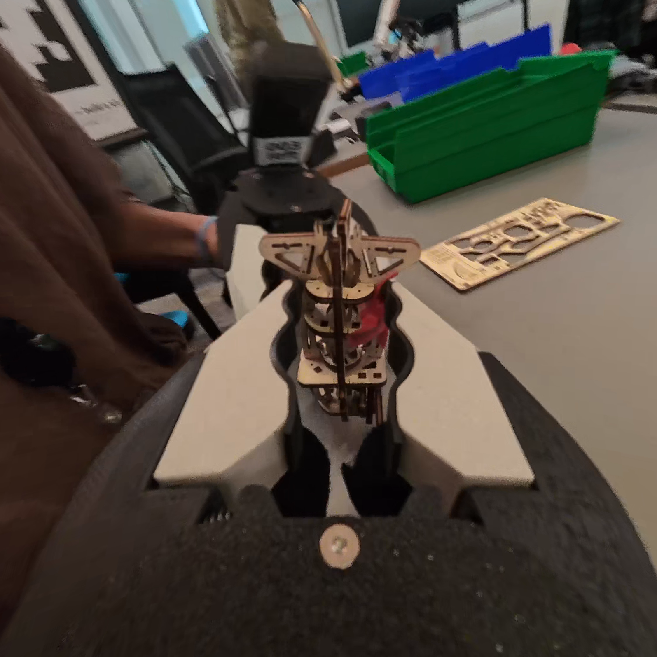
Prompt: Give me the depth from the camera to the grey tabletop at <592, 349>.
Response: 0.21 metres

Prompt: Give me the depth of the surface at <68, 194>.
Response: 0.29 metres

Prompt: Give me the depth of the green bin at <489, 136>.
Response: 0.42 metres

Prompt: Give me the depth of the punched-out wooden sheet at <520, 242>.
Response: 0.32 metres

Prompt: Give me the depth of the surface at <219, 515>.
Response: 0.07 metres

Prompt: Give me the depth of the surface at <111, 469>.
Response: 0.07 metres

